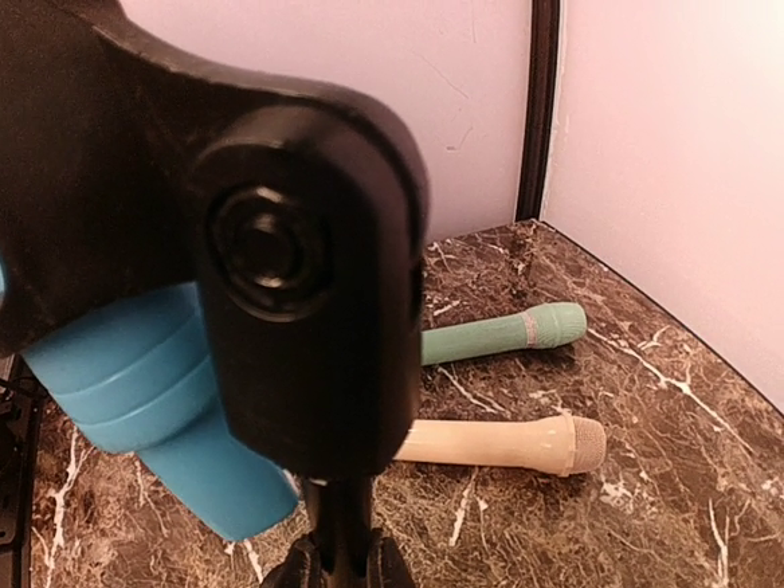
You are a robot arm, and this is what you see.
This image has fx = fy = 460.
Operator: Gripper's trailing side when heading for the green microphone @ (552, 325), camera view: right or left?
Robot: Left
Operator: Would panning the wrist camera slightly left bring the beige microphone @ (564, 443) nearer the image centre?
Robot: No
Operator: If the image centre were the origin and the x-axis pointed right, would the green microphone @ (552, 325)'s x value be positive or negative?
Robot: Positive
Operator: Which direction, right or left, would you tug the beige microphone @ (564, 443) to get it farther from the middle of the image?
Robot: Right
